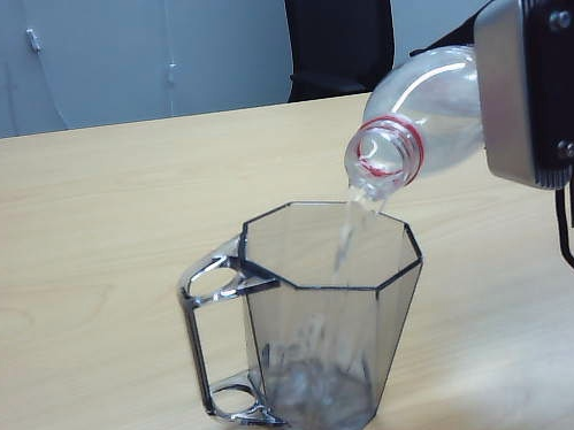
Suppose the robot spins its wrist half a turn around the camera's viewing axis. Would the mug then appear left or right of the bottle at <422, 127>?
Right
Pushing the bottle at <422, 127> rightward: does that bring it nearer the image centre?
No
